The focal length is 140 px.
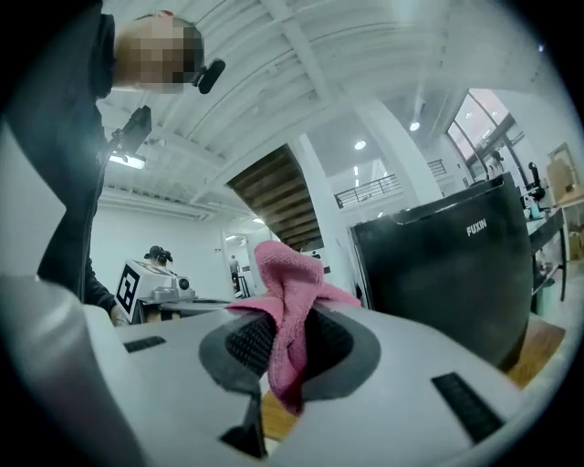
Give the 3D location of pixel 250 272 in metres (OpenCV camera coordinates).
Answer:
(-1.221, 1.312, 4.091)

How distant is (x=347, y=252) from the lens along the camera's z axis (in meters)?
1.679

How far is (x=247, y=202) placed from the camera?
2747 millimetres

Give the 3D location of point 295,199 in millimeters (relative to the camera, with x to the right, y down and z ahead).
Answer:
(106, -608, 2667)

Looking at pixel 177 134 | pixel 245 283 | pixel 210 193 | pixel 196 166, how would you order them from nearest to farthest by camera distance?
pixel 177 134, pixel 196 166, pixel 210 193, pixel 245 283

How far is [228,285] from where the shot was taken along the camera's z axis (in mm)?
3247

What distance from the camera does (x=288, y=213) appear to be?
292.5 centimetres

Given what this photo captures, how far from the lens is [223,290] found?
3055 mm

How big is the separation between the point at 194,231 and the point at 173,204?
849mm

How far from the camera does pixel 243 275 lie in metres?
3.799

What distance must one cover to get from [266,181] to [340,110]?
1.668 meters

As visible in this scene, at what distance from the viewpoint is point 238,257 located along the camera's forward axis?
3.869 m

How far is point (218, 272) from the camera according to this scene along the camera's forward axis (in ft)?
10.245

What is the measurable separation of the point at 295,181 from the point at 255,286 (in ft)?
10.893

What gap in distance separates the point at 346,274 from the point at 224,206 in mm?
2818

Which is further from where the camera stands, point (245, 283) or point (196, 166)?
point (245, 283)

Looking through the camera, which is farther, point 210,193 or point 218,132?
point 210,193

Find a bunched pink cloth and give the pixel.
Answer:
(285, 278)
